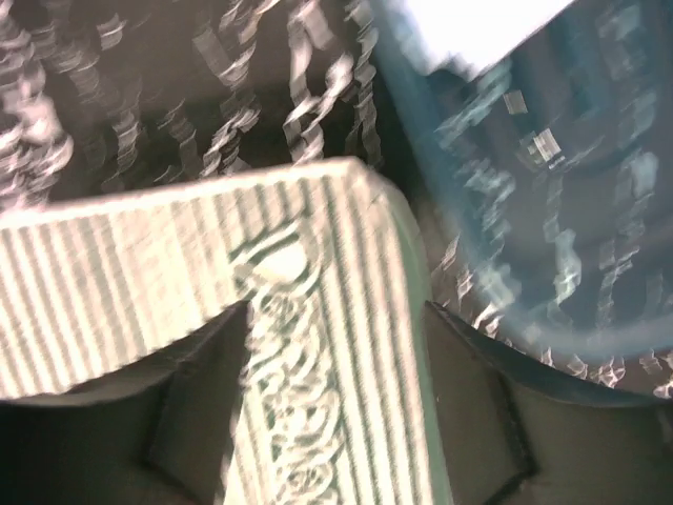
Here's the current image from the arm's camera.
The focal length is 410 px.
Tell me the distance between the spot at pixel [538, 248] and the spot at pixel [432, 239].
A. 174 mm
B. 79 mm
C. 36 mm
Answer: B
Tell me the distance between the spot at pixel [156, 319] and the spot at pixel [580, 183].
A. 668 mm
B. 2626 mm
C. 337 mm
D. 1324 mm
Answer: C
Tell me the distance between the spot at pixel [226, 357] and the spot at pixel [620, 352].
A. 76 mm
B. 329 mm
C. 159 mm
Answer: B
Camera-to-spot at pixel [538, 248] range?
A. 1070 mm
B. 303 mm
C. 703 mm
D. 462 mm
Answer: B
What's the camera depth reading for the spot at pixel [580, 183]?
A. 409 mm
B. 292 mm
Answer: B
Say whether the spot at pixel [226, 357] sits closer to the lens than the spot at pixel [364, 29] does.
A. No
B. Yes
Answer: B
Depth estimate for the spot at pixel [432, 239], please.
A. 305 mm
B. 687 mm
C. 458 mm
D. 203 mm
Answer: A
